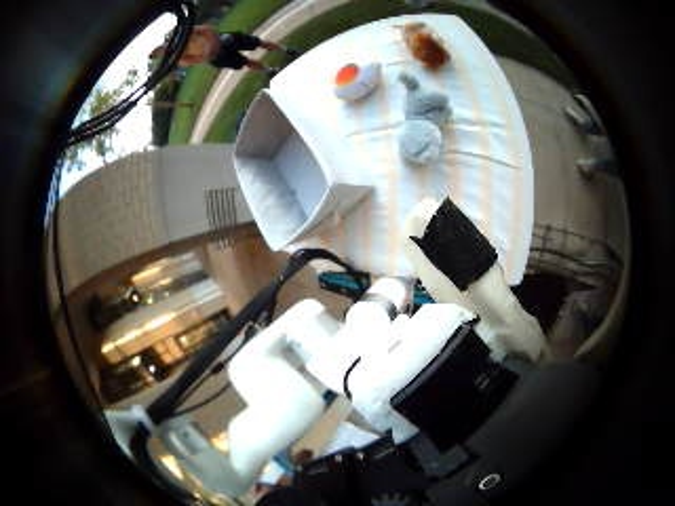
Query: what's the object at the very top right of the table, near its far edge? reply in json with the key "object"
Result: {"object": "small brown fuzzy thing, maybe a stuffed toy"}
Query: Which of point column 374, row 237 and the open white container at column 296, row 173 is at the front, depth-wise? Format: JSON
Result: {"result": "point column 374, row 237"}
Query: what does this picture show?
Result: a white robot arm next to a cloth-covered table with an open bin and a few small soft-looking items on it, seen through a fisheye lens.
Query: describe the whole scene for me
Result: a fisheye view looks past a white robot arm at a table covered with a pale striped cloth. on the table are an open fabric bin, a grey plush-looking item, a brown fuzzy item and a small white item with an orange-red top. around it there's pavement, some grass, a building and a person's legs near the top left.
